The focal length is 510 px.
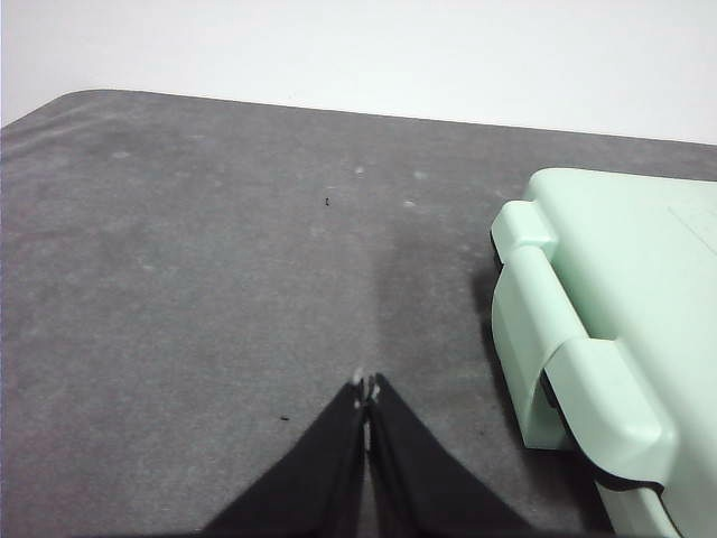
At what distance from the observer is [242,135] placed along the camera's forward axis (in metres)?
0.577

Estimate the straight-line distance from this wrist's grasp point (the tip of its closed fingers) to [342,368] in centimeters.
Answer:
16.8

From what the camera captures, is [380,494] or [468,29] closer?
[380,494]

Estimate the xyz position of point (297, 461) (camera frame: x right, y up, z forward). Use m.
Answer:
(-0.011, -0.031, 0.082)

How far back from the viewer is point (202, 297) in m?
0.329

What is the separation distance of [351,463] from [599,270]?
0.186m

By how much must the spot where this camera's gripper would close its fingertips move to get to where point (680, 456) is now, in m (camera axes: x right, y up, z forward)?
(0.100, -0.030, 0.040)

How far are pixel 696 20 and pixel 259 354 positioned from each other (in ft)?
2.254

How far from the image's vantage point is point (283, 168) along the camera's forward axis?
511 millimetres

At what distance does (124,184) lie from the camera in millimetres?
449

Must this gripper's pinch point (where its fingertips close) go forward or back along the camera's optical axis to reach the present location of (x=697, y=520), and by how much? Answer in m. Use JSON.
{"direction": "forward", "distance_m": 0.033}

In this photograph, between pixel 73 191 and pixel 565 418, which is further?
pixel 73 191

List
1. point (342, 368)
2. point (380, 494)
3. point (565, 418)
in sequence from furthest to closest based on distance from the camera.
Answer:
point (342, 368)
point (565, 418)
point (380, 494)

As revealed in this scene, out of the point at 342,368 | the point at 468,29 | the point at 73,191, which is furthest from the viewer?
the point at 468,29

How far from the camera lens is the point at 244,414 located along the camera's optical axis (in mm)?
256

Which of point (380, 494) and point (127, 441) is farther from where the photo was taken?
point (127, 441)

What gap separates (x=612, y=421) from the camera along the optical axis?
0.173 m

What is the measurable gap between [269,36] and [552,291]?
21.44 inches

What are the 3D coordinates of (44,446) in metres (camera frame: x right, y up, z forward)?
(-0.146, -0.080, 0.231)

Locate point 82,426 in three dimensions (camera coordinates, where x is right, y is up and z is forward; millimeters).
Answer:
(-135, -74, 242)

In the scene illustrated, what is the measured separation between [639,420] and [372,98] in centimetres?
59.1

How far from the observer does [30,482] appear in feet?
0.709

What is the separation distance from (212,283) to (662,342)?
26.3 centimetres

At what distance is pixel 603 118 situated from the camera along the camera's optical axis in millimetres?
703

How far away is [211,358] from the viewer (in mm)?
286

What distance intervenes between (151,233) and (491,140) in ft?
1.409

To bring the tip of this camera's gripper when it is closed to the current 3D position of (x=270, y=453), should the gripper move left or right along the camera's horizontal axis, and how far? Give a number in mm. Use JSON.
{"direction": "left", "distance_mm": 46}
